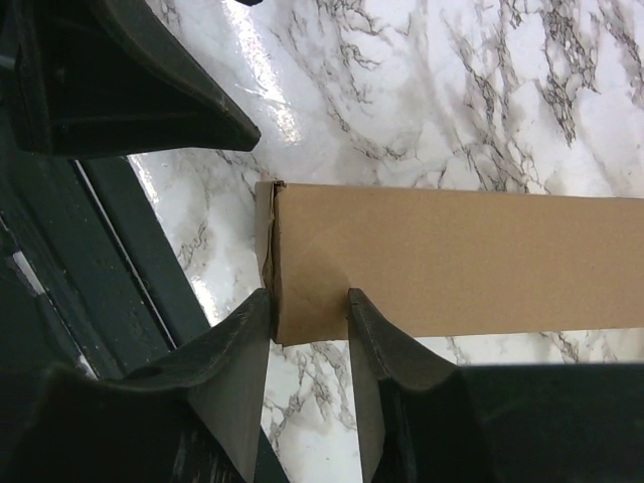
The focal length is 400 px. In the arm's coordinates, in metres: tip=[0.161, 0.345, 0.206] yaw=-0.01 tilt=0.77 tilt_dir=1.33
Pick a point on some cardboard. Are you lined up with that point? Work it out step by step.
Cardboard: at (450, 262)
Spot straight below the gripper: (308, 295)
Error right in the picture ~ 0.059 m
Error up in the picture ~ 0.010 m
Picture right, in the arm's axes = (cos(yaw), sin(yaw)) = (cos(-0.01), sin(-0.01)) = (1.000, -0.010)
Picture up, in the arm's axes = (-sin(yaw), cos(yaw)) = (0.010, 1.000)
Move = error right * picture right + error up * picture up = 0.059 * (1.000, -0.010) + 0.010 * (0.010, 1.000) = (0.059, 0.009) m
New position = tip + move = (0.161, 0.345) + (0.059, 0.009) = (0.220, 0.354) m
Distance to move = sqrt(0.059**2 + 0.009**2) = 0.060 m
Lined up (within 0.02 m)? 0.060 >= 0.02, so no
